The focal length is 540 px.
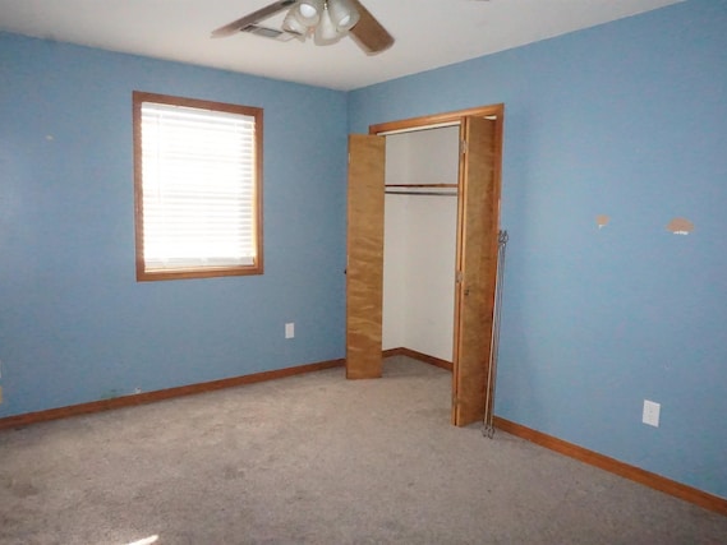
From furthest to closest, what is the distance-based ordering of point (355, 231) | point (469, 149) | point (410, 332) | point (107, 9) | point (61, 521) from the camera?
point (410, 332)
point (355, 231)
point (469, 149)
point (107, 9)
point (61, 521)

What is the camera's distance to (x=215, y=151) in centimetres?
417

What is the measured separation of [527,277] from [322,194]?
2063mm

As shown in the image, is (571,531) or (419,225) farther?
(419,225)

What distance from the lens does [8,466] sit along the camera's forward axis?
2.89m

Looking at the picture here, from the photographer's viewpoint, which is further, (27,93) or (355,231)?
(355,231)

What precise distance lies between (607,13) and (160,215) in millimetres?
3126

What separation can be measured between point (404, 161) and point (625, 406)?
3.04 meters

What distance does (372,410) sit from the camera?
3891 millimetres

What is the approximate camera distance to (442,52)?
3.61 m

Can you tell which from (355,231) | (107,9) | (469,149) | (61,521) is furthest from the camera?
(355,231)

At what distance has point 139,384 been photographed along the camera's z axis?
12.9 ft

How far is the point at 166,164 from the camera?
12.9 ft

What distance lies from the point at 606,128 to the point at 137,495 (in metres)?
3.15

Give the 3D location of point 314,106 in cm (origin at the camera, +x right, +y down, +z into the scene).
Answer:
(-42, -145, 469)

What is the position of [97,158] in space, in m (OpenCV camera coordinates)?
(-1.81, -0.77, 3.62)

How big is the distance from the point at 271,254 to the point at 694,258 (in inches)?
118

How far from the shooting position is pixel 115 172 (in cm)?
370

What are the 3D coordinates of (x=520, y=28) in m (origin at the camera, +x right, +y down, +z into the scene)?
(0.90, -1.40, 3.12)

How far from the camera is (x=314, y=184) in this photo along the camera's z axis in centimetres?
475

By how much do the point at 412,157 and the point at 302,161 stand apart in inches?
45.1

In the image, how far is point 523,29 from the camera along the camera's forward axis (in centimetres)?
314

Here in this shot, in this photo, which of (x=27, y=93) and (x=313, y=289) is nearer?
(x=27, y=93)
